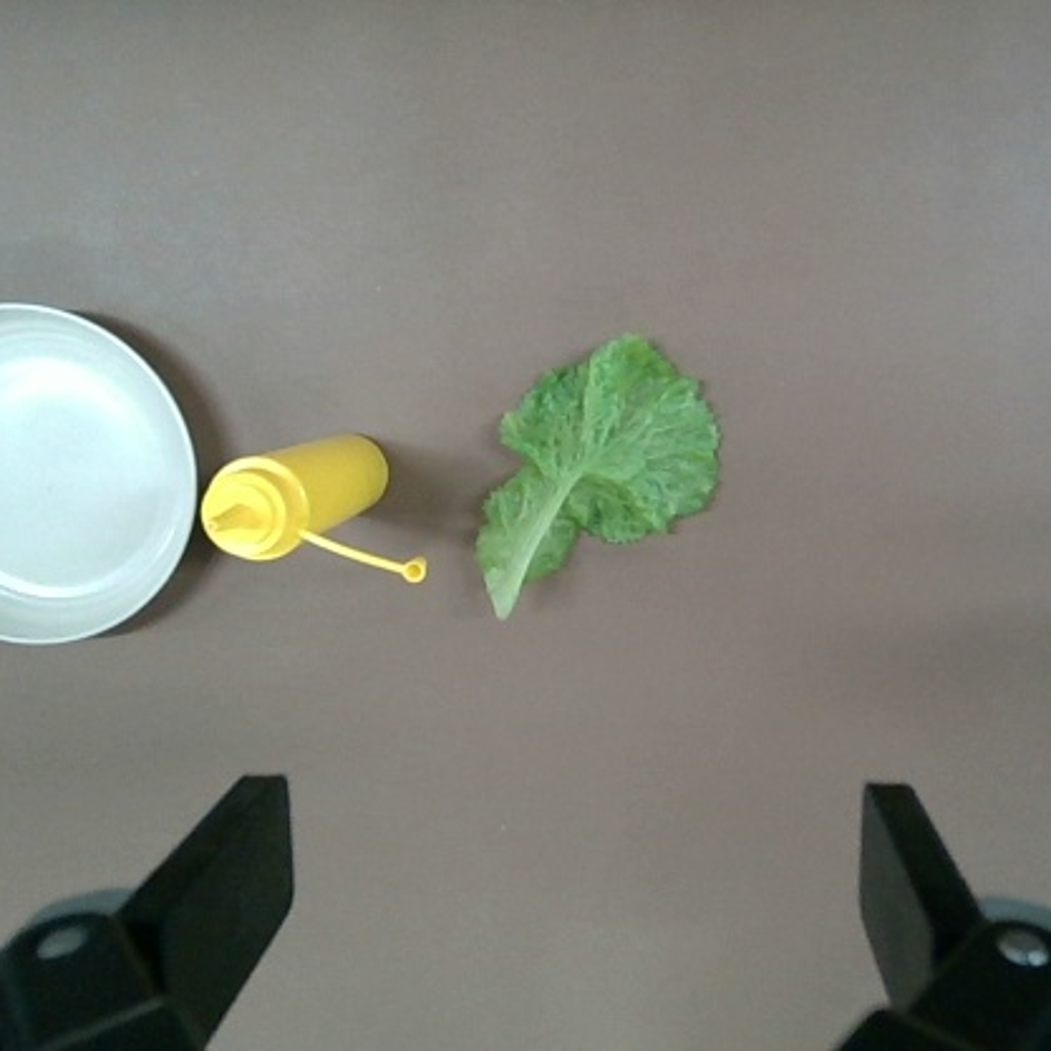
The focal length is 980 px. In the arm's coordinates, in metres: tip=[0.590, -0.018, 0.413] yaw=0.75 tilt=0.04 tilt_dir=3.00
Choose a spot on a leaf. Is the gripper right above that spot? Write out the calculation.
Leaf: pixel (618, 434)
Going straight down, the gripper lands at: (641, 495)
Gap right in the image ≈ -0.013 m
Gap up in the image ≈ 0.035 m
Image right, in the arm's axes = (cos(yaw), sin(yaw)) = (cos(0.75), sin(0.75)) = (0.732, 0.682)
Image up, in the arm's axes = (-sin(yaw), cos(yaw)) = (-0.682, 0.732)
Move = gap right × image right + gap up × image up = -0.013 × (0.732, 0.682) + 0.035 × (-0.682, 0.732) = (-0.033, 0.017) m
Goal = tip + move = (0.590, -0.018) + (-0.033, 0.017) = (0.557, -0.001) m
Length of the move = √((-0.033)² + 0.017²) = 0.037 m
Lined up (within 0.02 m)? 0.037 ≥ 0.02, so no
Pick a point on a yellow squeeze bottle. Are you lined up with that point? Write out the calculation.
Yellow squeeze bottle: pixel (270, 502)
Going straight down, the gripper lands at: (641, 495)
Gap right in the image ≈ -0.161 m
Gap up in the image ≈ 0.015 m
Image right, in the arm's axes = (cos(yaw), sin(yaw)) = (cos(0.75), sin(0.75)) = (0.732, 0.682)
Image up, in the arm's axes = (-sin(yaw), cos(yaw)) = (-0.682, 0.732)
Move = gap right × image right + gap up × image up = -0.161 × (0.732, 0.682) + 0.015 × (-0.682, 0.732) = (-0.128, -0.099) m
Goal = tip + move = (0.590, -0.018) + (-0.128, -0.099) = (0.462, -0.117) m
Length of the move = √((-0.128)² + (-0.099)²) = 0.162 m
Lined up (within 0.02 m)? 0.162 ≥ 0.02, so no
